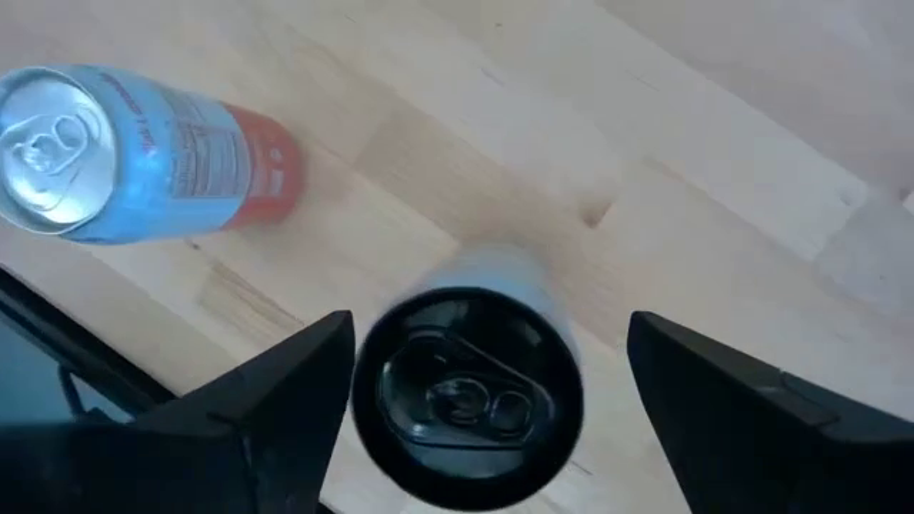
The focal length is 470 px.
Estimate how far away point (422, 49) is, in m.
0.251
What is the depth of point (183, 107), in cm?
18.0
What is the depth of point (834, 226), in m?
0.233
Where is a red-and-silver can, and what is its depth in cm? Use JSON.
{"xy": [136, 157], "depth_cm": 15.5}
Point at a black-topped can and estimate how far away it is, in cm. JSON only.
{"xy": [467, 393], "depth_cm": 10.7}
